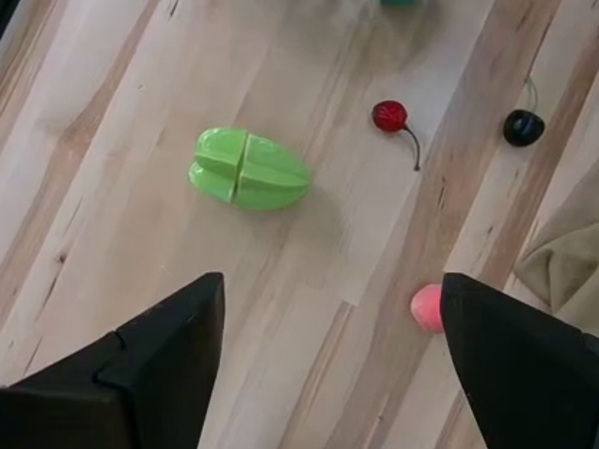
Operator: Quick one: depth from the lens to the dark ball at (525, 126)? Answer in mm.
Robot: 310 mm
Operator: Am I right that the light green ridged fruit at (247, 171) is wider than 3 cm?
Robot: yes
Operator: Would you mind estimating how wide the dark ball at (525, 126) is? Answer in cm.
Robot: 2.5 cm
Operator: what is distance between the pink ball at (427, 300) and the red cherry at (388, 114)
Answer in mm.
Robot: 128 mm
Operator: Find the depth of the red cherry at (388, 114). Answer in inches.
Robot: 12.4 in
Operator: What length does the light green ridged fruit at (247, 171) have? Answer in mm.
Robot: 75 mm
